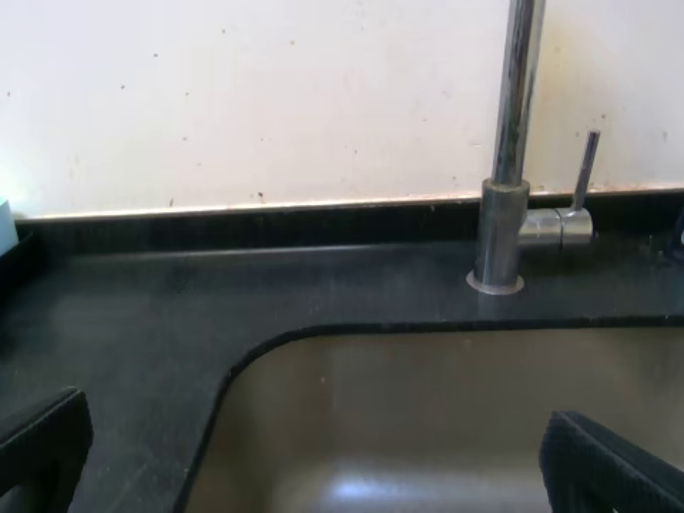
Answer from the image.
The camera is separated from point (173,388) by 33.2 centimetres.
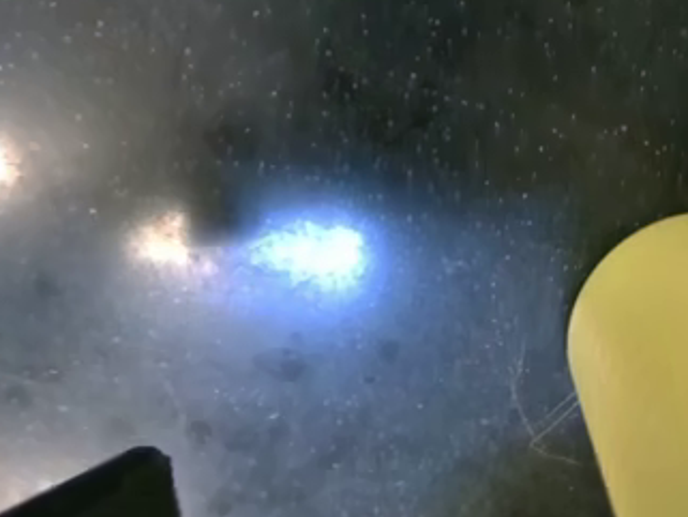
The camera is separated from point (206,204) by 14.7 centimetres.
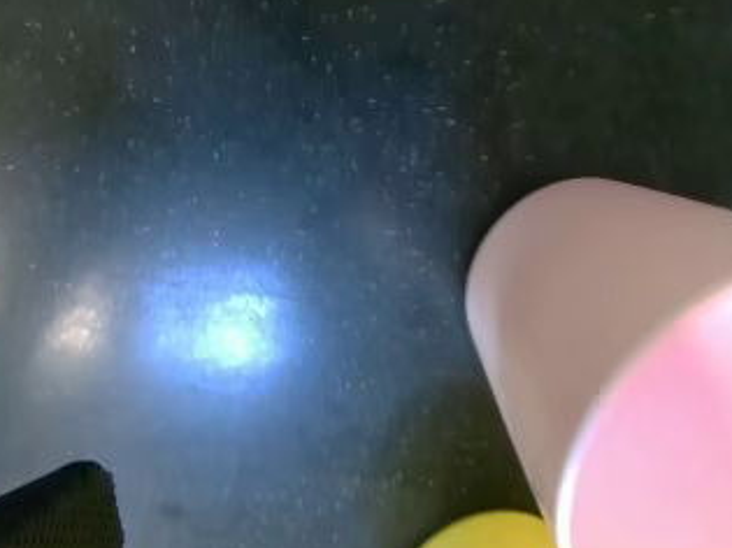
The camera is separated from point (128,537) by 19.2 centimetres.
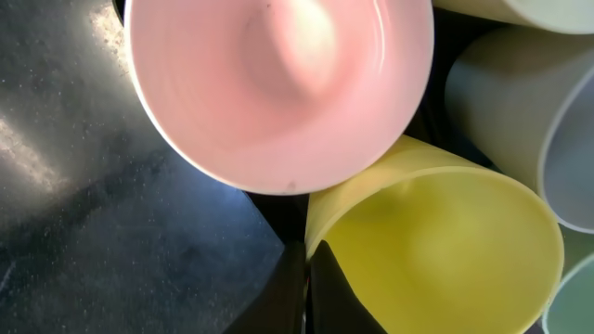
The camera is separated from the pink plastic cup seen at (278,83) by 14.3 centimetres.
